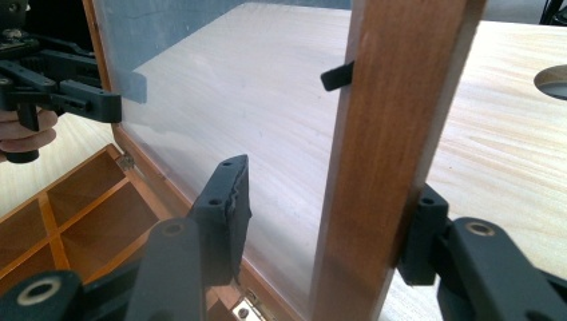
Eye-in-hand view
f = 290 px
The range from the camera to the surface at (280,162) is 9.2 centimeters.
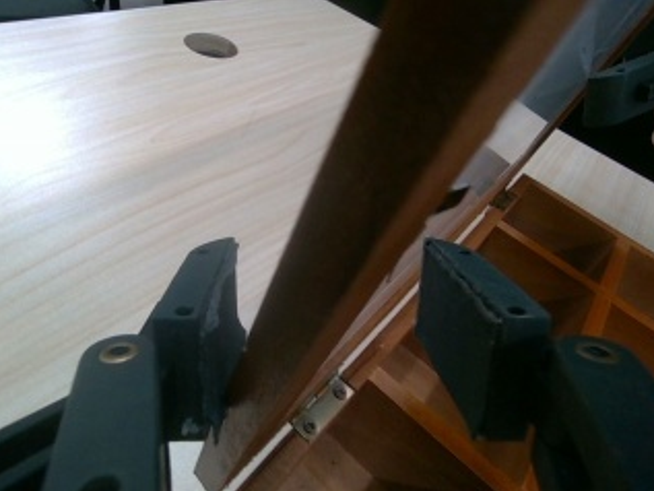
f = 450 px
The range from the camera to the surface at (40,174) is 23.7 centimeters.
